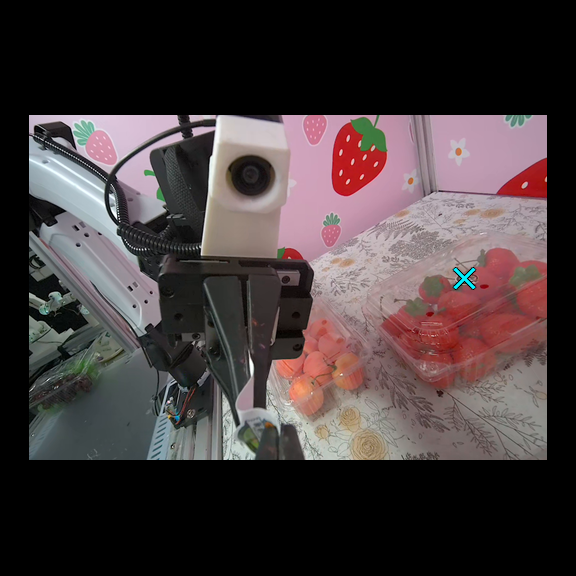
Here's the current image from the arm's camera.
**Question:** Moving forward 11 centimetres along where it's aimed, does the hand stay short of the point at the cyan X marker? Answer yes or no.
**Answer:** yes

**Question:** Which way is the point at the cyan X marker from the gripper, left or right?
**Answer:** right

